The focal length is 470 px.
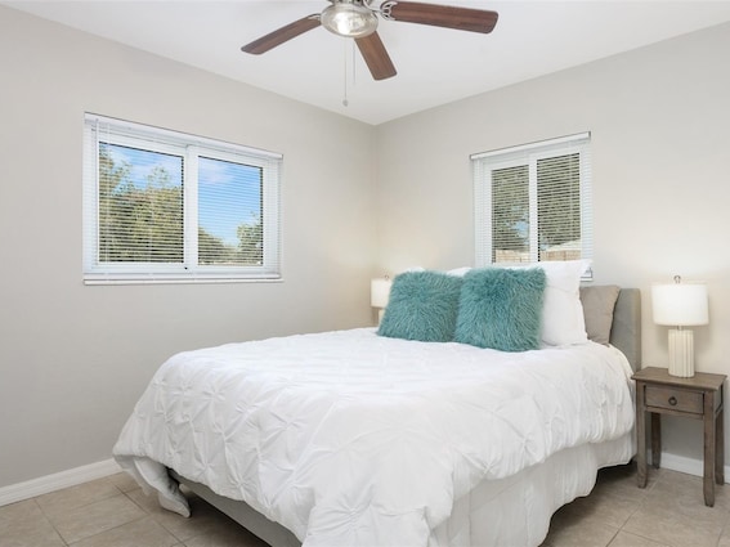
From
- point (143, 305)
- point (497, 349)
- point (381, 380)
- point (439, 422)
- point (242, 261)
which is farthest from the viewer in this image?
point (242, 261)

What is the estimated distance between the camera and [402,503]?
1.24m

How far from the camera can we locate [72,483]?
2662 millimetres

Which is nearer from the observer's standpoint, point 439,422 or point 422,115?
point 439,422

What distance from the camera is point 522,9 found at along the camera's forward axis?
8.06 ft

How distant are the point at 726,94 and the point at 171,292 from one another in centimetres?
349

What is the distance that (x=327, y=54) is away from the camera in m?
3.02

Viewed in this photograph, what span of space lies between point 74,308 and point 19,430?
2.21 ft

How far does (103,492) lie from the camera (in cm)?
256

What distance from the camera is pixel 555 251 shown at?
3279mm

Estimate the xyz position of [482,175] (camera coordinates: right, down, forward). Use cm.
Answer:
(93, -78, 370)

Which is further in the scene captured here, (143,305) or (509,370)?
(143,305)

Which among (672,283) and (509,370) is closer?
(509,370)

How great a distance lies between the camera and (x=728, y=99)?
2.54 metres

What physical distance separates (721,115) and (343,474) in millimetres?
2787

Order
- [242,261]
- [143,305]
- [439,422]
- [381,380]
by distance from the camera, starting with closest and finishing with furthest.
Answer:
[439,422] → [381,380] → [143,305] → [242,261]

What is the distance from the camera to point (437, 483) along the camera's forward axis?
1.30m

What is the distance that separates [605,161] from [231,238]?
8.70 feet

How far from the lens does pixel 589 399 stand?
84.6 inches

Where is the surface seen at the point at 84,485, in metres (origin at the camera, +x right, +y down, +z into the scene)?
(-1.55, 1.17, 2.66)

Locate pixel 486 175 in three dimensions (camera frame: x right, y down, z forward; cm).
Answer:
(96, -77, 369)

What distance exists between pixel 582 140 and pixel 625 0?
0.93 meters

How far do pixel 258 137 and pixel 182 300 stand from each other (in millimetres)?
1338
